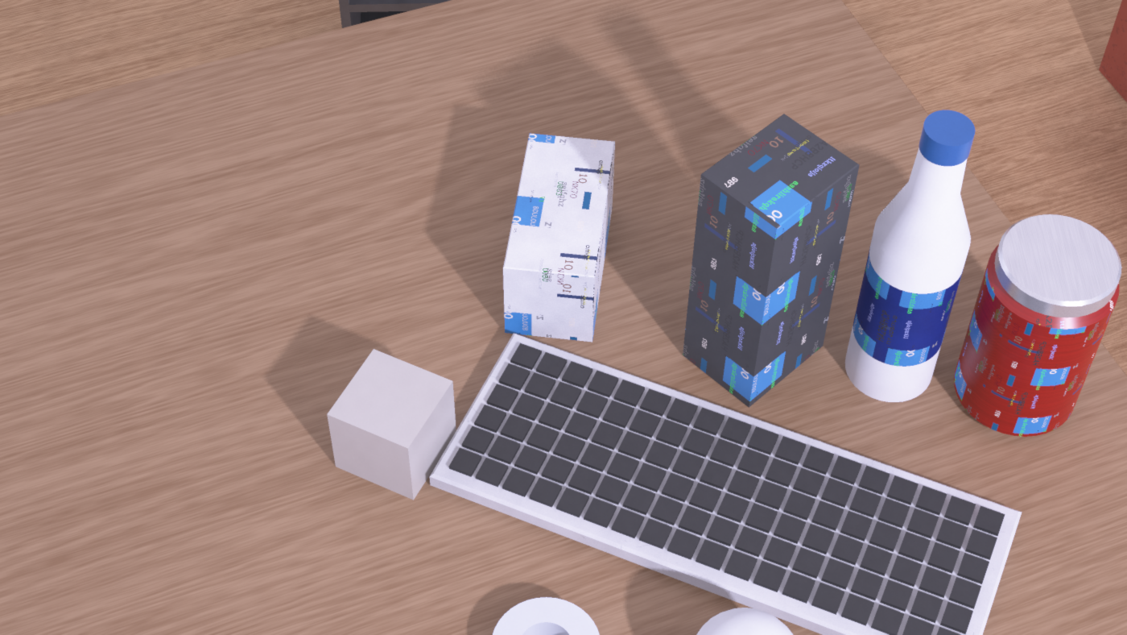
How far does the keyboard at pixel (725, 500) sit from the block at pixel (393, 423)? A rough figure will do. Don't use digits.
nine inches
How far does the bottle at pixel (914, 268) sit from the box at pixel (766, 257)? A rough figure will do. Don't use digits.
four inches
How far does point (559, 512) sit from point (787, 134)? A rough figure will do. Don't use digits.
eleven inches
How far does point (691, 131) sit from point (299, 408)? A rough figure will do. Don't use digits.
fifteen inches
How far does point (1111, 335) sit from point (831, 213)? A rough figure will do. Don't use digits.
fifty-four inches
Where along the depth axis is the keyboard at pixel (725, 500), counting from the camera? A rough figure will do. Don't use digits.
forty-four inches
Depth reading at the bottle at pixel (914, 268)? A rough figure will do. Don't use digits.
forty-two inches
